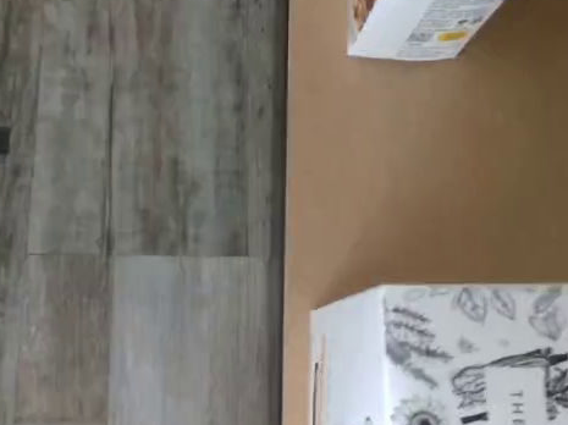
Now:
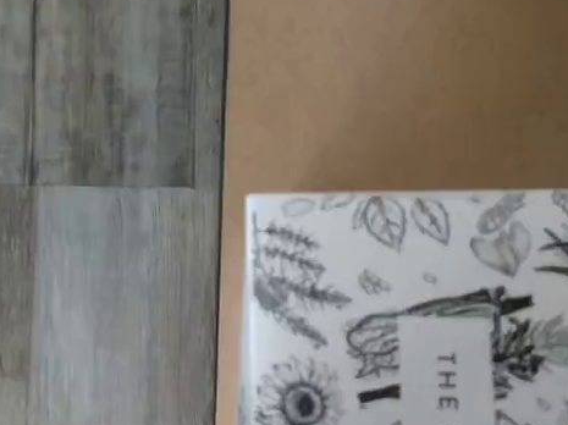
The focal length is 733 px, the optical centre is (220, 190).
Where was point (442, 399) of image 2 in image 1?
[515, 421]
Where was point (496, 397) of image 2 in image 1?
[549, 419]
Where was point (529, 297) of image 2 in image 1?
[567, 354]
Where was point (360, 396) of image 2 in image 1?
[462, 419]
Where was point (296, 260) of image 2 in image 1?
[415, 330]
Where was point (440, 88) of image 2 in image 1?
[461, 180]
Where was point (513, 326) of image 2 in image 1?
[558, 373]
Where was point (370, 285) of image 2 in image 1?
[465, 347]
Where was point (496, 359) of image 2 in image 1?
[548, 394]
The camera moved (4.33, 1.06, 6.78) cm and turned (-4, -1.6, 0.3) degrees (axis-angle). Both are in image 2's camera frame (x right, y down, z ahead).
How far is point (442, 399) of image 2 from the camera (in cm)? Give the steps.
Same point in image 1: (515, 421)
Lens distortion: small
Corrected for the turn = (515, 421) rotated by (4, 1.6, -0.3) degrees = (534, 367)
Shift in x = 534 - 442 = 92 px
Pixels from centre = 534 - 220 = 314 px
Depth = (focal length × move right - pixels from centre × move ahead) / shift = (733 × 4.33 - 314 × 6.78) / 92 = (3173.89 - 2128.92) / 92 = 1044.97 / 92 = 11.4 cm
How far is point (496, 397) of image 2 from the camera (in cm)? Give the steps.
Same point in image 1: (549, 419)
Lens distortion: small
Corrected for the turn = (549, 419) rotated by (4, 1.6, -0.3) degrees = (568, 365)
Shift in x = 568 - 496 = 72 px
Pixels from centre = 568 - 220 = 348 px
Depth = (focal length × move right - pixels from centre × move ahead) / shift = (733 × 4.33 - 348 × 6.78) / 72 = (3173.89 - 2359.44) / 72 = 814.45 / 72 = 11.3 cm
